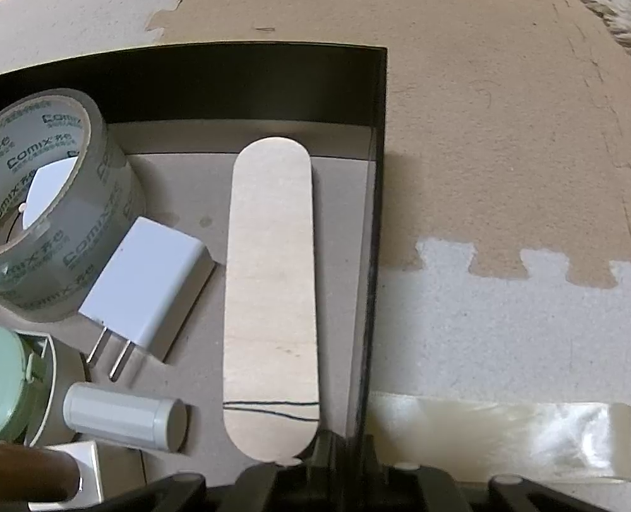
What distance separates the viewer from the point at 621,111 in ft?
0.784

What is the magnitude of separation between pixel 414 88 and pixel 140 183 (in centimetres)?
14.9

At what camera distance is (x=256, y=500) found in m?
0.073

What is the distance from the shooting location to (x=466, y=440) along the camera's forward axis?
158 mm

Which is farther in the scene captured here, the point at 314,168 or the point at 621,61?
the point at 621,61

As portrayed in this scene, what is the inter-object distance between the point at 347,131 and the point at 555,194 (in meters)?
0.106

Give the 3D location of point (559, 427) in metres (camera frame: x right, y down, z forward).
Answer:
(0.094, 0.063, 0.154)

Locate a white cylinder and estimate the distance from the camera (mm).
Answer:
[125,416], 147 mm

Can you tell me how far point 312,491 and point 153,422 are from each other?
0.266ft

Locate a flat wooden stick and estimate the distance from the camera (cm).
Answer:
[273,296], 17.2 cm

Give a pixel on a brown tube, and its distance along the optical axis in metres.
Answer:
(14, 470), 0.091 metres

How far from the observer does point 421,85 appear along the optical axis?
244mm

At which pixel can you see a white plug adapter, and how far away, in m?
(147,290), 0.166 m

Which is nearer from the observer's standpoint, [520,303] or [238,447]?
[238,447]

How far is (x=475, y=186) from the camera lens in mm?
212

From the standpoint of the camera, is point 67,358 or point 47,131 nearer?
point 67,358

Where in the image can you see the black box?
(378, 157)

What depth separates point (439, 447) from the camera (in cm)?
15.7

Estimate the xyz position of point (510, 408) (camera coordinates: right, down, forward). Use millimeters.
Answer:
(75, 57, 162)

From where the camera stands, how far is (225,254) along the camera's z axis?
0.196 meters

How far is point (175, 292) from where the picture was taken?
0.550 ft

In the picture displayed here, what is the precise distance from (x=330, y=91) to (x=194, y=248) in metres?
0.081
